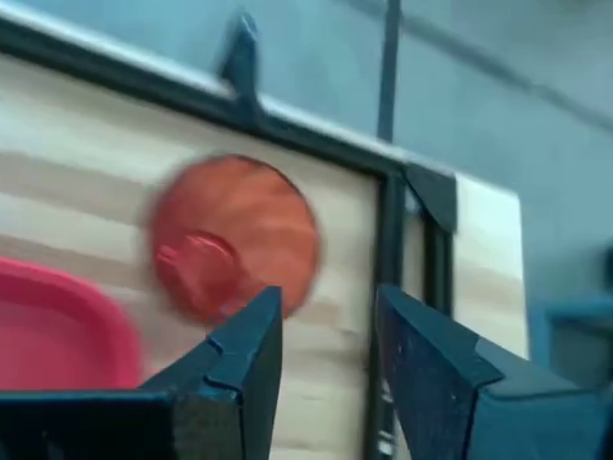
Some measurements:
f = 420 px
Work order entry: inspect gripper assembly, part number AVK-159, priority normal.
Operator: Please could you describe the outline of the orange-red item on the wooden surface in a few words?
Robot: Roughly round
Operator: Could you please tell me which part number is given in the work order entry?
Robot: AVK-159
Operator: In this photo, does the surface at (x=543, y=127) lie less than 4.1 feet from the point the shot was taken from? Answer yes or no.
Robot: No.
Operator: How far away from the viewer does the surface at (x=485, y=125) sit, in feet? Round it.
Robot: The surface at (x=485, y=125) sits about 6 feet away.
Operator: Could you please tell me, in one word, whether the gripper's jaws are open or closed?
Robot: Open
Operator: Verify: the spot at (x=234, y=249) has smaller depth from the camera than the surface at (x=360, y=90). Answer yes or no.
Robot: Yes.
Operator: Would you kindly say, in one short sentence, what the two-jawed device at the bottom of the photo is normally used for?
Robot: It is used for grasping and holding objects.
